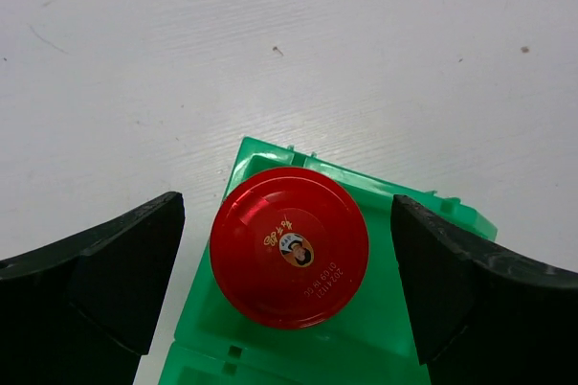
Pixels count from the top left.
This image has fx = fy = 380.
**Question:** How far to the side of the end effector does the red-capped jar @ (288, 243) lie?
**Answer:** 1mm right

**Question:** Need depth of the red-capped jar @ (288, 243) from the camera.
A) 154mm
B) 72mm
**Answer:** A

